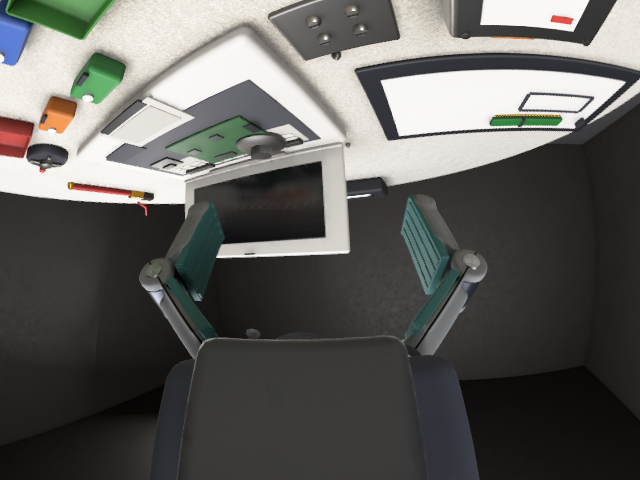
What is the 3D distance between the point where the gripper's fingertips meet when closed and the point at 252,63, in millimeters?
224

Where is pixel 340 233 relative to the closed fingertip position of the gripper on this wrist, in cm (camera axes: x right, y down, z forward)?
(4.3, 0.0, 37.6)

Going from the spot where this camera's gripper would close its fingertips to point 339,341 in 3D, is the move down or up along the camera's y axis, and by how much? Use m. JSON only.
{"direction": "down", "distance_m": 0.027}

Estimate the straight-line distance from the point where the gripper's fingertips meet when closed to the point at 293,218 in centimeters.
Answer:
41.5

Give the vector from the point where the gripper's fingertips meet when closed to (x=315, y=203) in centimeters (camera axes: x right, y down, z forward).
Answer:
(-0.4, -5.9, 39.2)

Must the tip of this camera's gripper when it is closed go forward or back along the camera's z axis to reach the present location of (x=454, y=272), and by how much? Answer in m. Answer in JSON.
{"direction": "back", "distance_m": 0.046}

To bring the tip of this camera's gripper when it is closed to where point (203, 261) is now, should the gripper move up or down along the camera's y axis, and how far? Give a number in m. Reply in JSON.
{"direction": "down", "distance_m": 0.022}

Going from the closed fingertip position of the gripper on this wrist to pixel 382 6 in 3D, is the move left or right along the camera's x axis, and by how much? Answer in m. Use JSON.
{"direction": "right", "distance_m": 0.064}

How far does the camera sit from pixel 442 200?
8.437 feet

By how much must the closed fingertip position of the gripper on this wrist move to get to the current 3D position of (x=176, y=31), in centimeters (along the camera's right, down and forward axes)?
(-14.7, -20.7, 6.0)

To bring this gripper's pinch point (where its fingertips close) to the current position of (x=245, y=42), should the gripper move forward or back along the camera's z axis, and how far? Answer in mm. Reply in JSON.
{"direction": "forward", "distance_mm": 76}

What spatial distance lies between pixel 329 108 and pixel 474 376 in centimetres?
312.5

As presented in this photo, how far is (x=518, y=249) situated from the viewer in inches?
88.74

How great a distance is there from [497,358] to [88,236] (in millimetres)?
4404

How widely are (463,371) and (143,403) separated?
3.493m

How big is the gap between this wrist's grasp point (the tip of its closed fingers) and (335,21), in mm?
222

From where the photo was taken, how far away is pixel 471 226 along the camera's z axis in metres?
2.456

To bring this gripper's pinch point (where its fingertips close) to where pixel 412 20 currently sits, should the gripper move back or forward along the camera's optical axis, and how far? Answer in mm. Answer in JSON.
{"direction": "forward", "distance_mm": 72}

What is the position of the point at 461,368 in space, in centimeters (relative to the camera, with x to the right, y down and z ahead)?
(155.4, 141.1, 245.5)

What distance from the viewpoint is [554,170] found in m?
2.057
